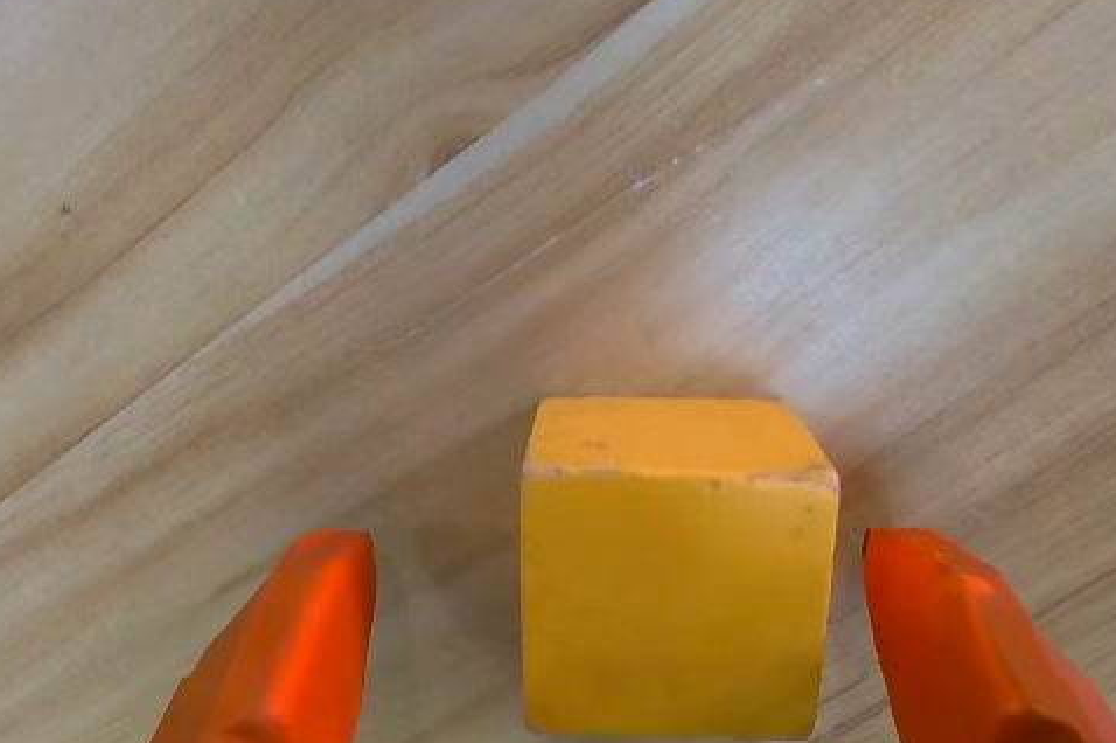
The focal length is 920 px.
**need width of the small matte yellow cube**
4.0 centimetres

